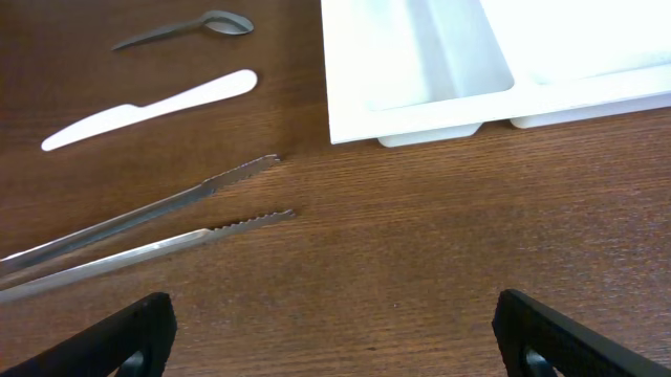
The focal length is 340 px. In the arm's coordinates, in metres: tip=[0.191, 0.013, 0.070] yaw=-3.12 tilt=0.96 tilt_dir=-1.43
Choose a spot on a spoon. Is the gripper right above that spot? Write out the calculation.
Spoon: at (226, 22)
Where the gripper would land: (361, 335)
Gap right in the image ≈ -0.109 m
Gap up in the image ≈ 0.245 m
Image right, in the arm's axes = (cos(yaw), sin(yaw)) = (cos(-3.12), sin(-3.12)) = (-1.000, -0.022)
Image up, in the arm's axes = (-sin(yaw), cos(yaw)) = (0.022, -1.000)
Move = gap right × image right + gap up × image up = -0.109 × (-1.000, -0.022) + 0.245 × (0.022, -1.000) = (0.114, -0.243) m
New position = tip + move = (0.191, 0.013) + (0.114, -0.243) = (0.305, -0.230) m
Distance to move = √(0.114² + (-0.243)²) = 0.268 m
Lined up (within 0.02 m)? 0.268 ≥ 0.02, so no
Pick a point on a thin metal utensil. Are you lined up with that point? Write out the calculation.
Thin metal utensil: at (201, 236)
Where the gripper would land: (361, 335)
Gap right in the image ≈ -0.094 m
Gap up in the image ≈ 0.055 m
Image right, in the arm's axes = (cos(yaw), sin(yaw)) = (cos(-3.12), sin(-3.12)) = (-1.000, -0.022)
Image up, in the arm's axes = (-sin(yaw), cos(yaw)) = (0.022, -1.000)
Move = gap right × image right + gap up × image up = -0.094 × (-1.000, -0.022) + 0.055 × (0.022, -1.000) = (0.095, -0.053) m
New position = tip + move = (0.191, 0.013) + (0.095, -0.053) = (0.286, -0.040) m
Distance to move = √(0.095² + (-0.053)²) = 0.109 m
Lined up (within 0.02 m)? 0.109 ≥ 0.02, so no
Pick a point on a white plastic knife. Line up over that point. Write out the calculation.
White plastic knife: at (232, 85)
Where the gripper would land: (361, 335)
Gap right in the image ≈ -0.093 m
Gap up in the image ≈ 0.173 m
Image right, in the arm's axes = (cos(yaw), sin(yaw)) = (cos(-3.12), sin(-3.12)) = (-1.000, -0.022)
Image up, in the arm's axes = (-sin(yaw), cos(yaw)) = (0.022, -1.000)
Move = gap right × image right + gap up × image up = -0.093 × (-1.000, -0.022) + 0.173 × (0.022, -1.000) = (0.097, -0.171) m
New position = tip + move = (0.191, 0.013) + (0.097, -0.171) = (0.288, -0.158) m
Distance to move = √(0.097² + (-0.171)²) = 0.197 m
Already lined up (within 0.02 m)? 0.197 ≥ 0.02, so no
